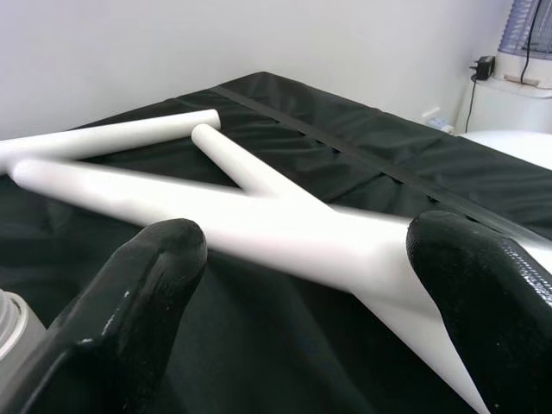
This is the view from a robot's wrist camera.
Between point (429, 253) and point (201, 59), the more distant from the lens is point (201, 59).
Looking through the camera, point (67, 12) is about 357mm away.
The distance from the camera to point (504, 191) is 272mm.
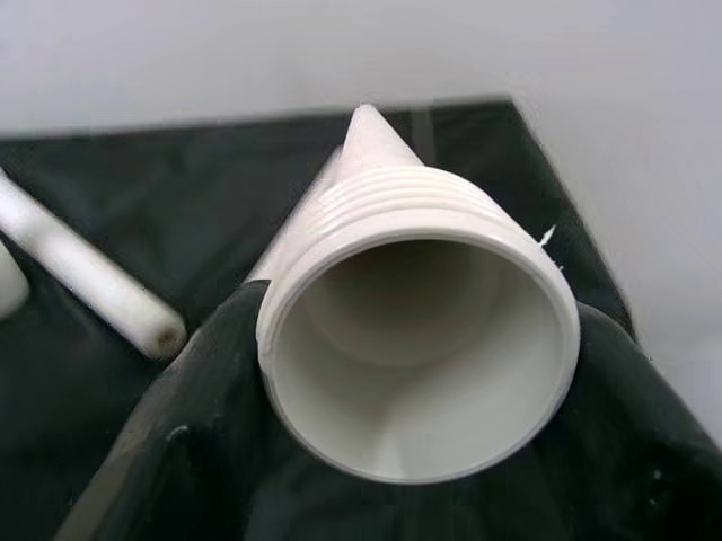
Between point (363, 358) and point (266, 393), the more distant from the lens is point (363, 358).
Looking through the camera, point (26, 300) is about 286mm away.
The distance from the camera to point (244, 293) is 80mm.
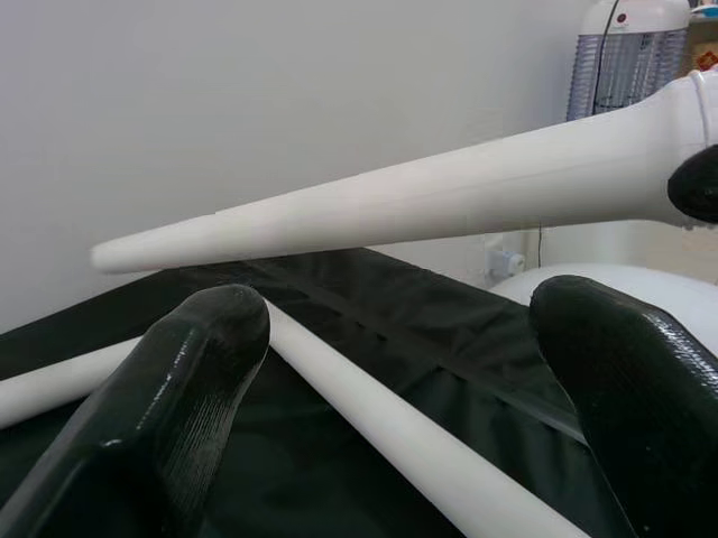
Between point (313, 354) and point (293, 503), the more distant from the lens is point (313, 354).
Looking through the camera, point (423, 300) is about 393mm away.
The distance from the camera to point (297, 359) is 288mm.
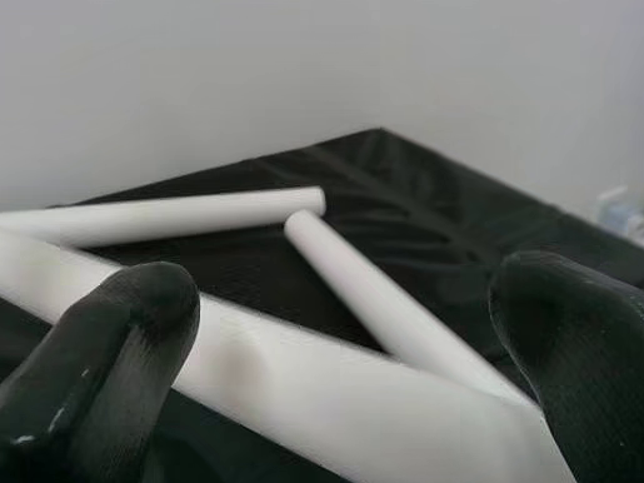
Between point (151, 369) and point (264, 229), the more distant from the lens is point (264, 229).
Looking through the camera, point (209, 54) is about 416mm away.
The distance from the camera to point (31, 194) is 384mm.
